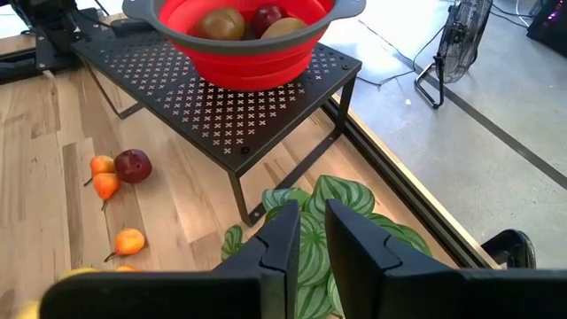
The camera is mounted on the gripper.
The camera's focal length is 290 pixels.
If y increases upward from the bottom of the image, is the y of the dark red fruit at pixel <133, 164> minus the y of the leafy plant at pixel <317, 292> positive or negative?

positive

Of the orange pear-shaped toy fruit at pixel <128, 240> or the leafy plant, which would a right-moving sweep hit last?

the leafy plant

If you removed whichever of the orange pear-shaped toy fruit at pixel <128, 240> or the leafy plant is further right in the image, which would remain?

the orange pear-shaped toy fruit

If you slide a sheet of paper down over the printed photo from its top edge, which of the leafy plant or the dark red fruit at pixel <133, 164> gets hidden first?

the dark red fruit

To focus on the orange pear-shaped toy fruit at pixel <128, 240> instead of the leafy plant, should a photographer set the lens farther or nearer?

farther

